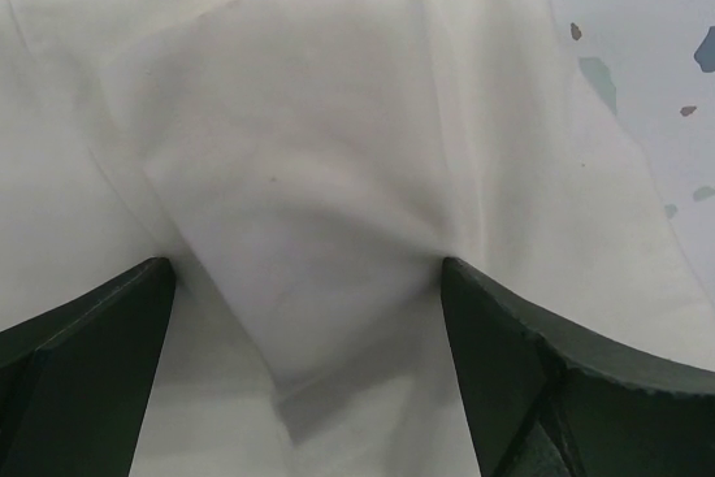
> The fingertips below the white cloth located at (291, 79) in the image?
Yes
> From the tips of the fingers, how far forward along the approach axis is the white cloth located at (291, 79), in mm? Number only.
33
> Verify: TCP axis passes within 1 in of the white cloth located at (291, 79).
No
